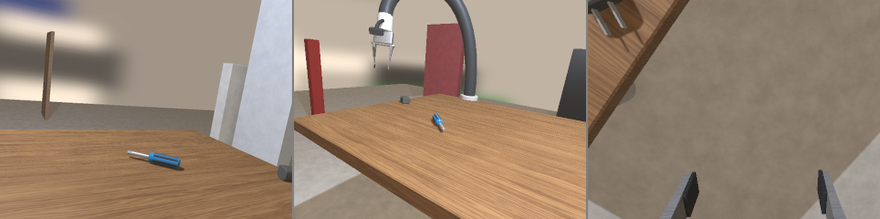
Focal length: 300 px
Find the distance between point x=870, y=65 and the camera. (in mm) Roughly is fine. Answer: 902 millimetres
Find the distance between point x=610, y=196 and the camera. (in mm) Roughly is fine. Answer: 1091 millimetres
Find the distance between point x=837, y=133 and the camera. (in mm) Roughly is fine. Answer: 960 millimetres
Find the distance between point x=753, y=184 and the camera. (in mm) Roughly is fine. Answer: 1031 millimetres
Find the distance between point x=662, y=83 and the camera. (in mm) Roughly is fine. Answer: 984 millimetres
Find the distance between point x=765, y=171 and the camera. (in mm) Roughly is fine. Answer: 1016 millimetres
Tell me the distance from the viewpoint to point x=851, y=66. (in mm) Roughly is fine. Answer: 909 millimetres
